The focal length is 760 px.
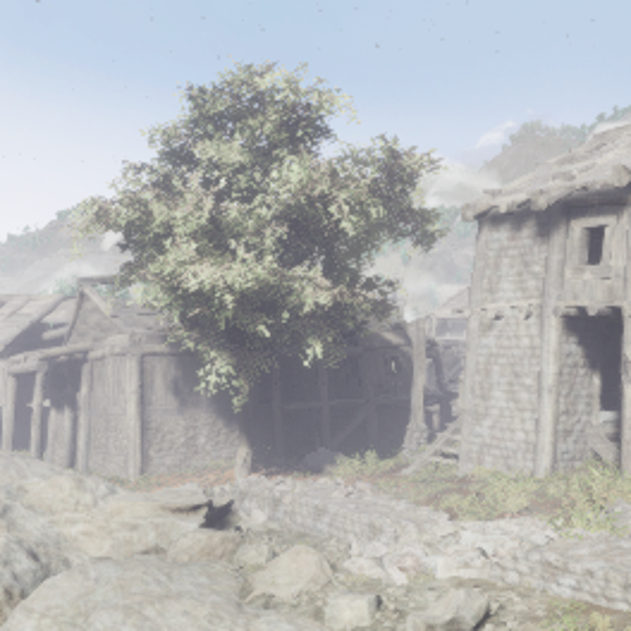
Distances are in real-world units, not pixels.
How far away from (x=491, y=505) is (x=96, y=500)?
9.83 meters

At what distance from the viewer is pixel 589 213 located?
1918 centimetres

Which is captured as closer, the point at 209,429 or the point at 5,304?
the point at 209,429

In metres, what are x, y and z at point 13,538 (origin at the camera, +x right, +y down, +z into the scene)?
(-6.27, 4.73, 16.05)

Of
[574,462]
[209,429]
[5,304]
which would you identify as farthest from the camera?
[5,304]

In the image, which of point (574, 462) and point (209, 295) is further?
point (209, 295)

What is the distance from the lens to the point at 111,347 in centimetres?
3163

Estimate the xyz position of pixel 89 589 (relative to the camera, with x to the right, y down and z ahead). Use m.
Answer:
(-4.02, 4.96, 13.65)

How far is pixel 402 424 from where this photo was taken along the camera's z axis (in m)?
37.4

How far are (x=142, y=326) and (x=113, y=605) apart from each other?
19.8 meters

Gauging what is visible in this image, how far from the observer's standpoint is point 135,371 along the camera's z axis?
1175 inches

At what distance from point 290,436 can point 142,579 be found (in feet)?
66.0

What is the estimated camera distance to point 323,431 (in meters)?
32.0

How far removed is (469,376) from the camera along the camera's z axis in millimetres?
21419

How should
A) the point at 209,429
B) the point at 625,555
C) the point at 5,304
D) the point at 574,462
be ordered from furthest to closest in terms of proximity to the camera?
1. the point at 5,304
2. the point at 209,429
3. the point at 574,462
4. the point at 625,555

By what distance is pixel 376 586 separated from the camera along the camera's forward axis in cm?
1270

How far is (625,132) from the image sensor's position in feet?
77.4

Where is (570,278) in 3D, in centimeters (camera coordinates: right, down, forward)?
(653, -87, 1927)

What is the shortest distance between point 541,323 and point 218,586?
1083 centimetres

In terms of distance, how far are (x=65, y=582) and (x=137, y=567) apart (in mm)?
1273

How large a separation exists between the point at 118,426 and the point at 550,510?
19.5 meters

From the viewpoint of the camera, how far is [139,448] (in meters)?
29.4

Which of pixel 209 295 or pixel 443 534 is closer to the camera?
pixel 443 534
